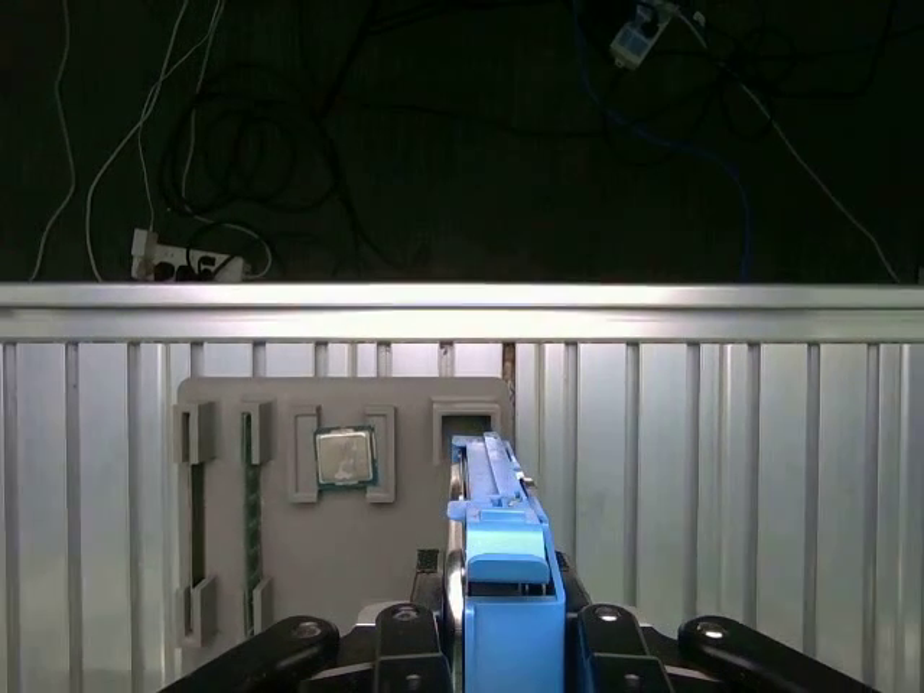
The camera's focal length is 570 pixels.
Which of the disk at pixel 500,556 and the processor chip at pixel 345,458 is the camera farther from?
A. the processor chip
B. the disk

A. the processor chip

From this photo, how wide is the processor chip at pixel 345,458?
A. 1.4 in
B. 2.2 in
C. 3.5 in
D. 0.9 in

A. 1.4 in

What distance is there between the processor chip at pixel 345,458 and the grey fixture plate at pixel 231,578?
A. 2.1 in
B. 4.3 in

B. 4.3 in

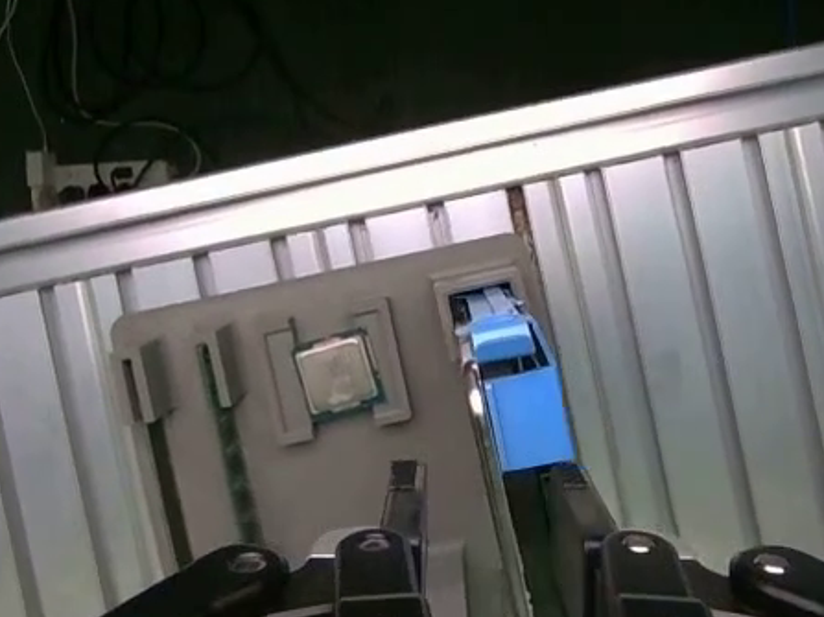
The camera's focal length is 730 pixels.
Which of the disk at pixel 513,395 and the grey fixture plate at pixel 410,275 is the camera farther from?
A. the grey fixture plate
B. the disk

A. the grey fixture plate

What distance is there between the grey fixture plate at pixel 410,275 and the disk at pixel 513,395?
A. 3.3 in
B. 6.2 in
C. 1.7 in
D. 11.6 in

B. 6.2 in

